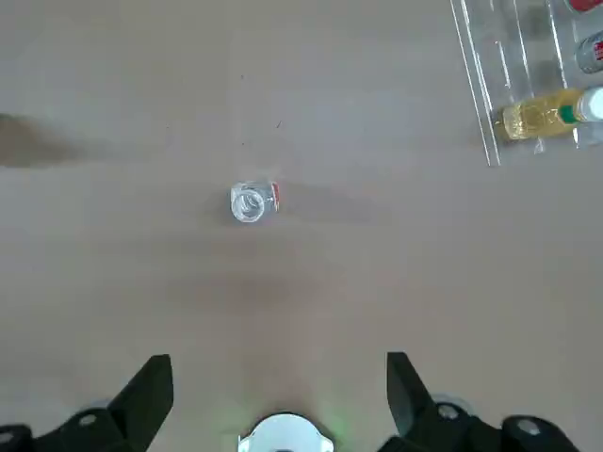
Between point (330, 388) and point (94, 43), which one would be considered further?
point (330, 388)

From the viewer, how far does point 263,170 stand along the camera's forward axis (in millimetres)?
645

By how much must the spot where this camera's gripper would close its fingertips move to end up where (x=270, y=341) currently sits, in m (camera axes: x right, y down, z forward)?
(-0.052, 0.163, 0.541)

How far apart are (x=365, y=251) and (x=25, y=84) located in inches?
25.80

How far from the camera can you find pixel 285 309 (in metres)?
0.687

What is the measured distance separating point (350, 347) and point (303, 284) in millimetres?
155

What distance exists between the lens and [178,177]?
2.116 feet

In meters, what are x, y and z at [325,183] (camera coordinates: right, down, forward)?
(0.040, -0.079, 0.649)

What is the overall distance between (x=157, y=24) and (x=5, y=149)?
0.346 metres

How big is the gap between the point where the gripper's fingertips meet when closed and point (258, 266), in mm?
523

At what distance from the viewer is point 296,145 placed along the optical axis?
0.638 meters

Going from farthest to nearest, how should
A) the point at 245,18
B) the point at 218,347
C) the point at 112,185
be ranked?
the point at 218,347 > the point at 112,185 > the point at 245,18

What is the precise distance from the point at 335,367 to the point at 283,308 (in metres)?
0.159

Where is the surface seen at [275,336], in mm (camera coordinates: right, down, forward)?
(-52, 208, 695)

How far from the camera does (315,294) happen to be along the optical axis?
26.86 inches

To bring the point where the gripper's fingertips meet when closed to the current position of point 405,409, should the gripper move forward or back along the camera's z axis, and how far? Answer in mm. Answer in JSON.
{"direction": "back", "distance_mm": 44}

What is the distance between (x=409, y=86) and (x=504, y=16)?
19.0 cm

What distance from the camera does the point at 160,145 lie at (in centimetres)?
63.6

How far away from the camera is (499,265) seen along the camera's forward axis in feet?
2.209

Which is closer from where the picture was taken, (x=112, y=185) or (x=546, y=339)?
(x=112, y=185)

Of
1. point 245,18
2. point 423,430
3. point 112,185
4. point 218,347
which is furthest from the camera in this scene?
point 218,347

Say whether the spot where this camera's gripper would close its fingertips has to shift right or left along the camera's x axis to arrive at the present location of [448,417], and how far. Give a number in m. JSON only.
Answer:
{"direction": "right", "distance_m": 0.046}

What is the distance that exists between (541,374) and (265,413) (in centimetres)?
54.9

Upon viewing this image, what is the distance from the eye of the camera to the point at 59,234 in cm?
65.9

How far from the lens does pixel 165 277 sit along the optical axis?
674mm

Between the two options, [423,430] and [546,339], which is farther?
[546,339]

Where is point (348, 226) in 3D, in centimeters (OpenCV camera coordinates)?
(8.2, -0.2, 66.2)
